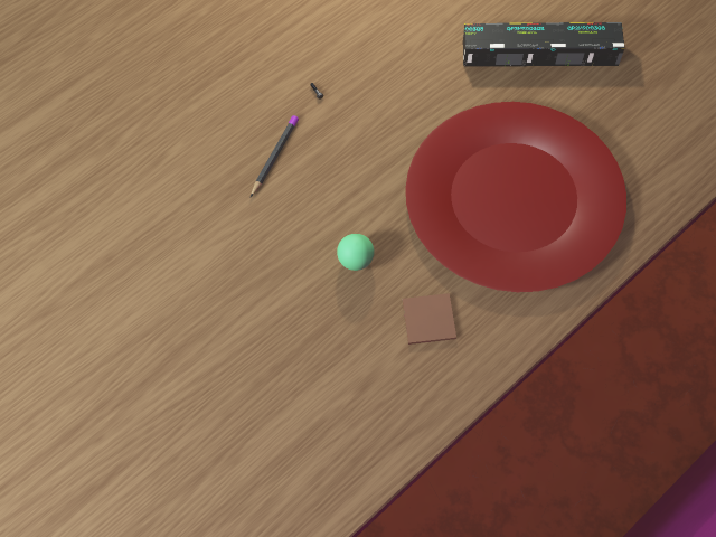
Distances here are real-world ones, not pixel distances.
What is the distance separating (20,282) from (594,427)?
1.19 metres

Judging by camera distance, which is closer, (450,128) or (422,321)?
(422,321)

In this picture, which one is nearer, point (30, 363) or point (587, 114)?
point (30, 363)

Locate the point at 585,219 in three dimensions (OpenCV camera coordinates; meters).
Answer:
(0.268, -0.057, 0.972)

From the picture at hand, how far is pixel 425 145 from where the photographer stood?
1.02 metres

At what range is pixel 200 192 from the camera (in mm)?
1023

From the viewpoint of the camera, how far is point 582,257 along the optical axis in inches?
37.28

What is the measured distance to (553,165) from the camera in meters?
1.01

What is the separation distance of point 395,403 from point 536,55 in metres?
0.49

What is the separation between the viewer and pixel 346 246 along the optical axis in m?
0.94

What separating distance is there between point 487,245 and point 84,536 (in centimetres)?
54.2

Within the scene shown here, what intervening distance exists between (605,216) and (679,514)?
0.52 m

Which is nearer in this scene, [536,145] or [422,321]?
[422,321]

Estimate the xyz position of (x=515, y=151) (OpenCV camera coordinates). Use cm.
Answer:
(19.4, -14.4, 102.1)

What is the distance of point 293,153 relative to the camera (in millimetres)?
1040

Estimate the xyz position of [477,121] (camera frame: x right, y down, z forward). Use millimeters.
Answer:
(149, -184, 1032)

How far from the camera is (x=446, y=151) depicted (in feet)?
3.34

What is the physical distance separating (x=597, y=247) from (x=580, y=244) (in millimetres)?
20

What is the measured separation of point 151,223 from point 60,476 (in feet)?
1.02

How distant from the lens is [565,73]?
1071 millimetres

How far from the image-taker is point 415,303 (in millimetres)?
941
